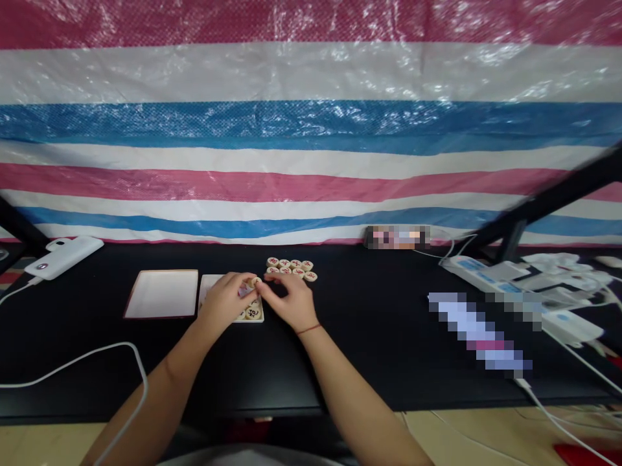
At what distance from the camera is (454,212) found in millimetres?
677

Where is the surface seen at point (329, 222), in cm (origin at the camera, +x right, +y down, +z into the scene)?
(3.8, -3.4, 53.7)

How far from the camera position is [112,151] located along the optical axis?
23.6 centimetres

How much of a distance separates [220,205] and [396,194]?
0.348 meters

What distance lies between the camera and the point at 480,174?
0.553m

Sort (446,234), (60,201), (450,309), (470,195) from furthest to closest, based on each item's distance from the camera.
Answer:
(446,234) → (470,195) → (450,309) → (60,201)

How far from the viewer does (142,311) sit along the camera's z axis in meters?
0.294

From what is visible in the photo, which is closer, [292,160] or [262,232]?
[292,160]

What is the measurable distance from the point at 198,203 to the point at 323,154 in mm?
241

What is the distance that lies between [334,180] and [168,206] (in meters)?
0.312

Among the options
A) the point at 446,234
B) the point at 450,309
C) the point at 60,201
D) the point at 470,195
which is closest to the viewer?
the point at 60,201

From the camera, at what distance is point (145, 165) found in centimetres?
27.1

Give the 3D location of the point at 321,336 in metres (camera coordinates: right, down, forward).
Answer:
(0.013, 0.207, 0.339)

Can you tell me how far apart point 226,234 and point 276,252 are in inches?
9.72

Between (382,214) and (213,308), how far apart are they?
48.1 cm

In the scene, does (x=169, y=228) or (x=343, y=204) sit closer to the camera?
(x=169, y=228)

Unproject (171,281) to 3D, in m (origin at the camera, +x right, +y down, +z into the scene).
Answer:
(-0.275, 0.136, 0.354)

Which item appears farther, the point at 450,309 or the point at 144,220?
the point at 450,309

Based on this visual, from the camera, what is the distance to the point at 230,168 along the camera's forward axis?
32.6 centimetres

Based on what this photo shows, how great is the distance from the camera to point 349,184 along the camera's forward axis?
0.425 meters

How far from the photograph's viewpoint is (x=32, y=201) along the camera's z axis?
0.230 metres

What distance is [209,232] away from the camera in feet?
1.338

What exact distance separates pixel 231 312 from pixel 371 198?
0.388m
